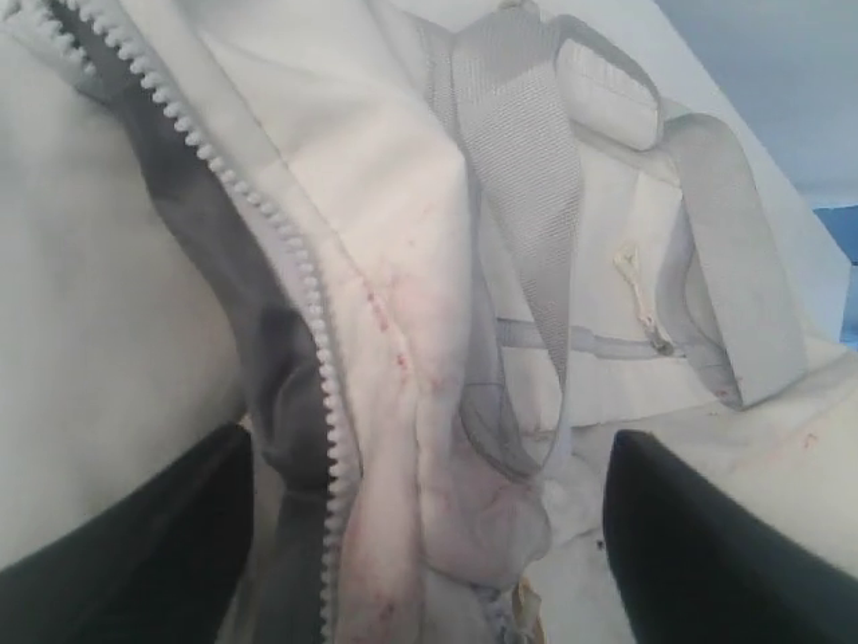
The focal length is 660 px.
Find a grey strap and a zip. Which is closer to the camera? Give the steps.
Grey strap: at (733, 240), depth ≈ 36.7 cm
Zip: at (129, 47), depth ≈ 14.1 cm
Depths: 14.1 < 36.7
Closer: zip
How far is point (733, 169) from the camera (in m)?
0.369
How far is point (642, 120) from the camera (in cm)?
33.4
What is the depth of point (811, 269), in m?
0.660
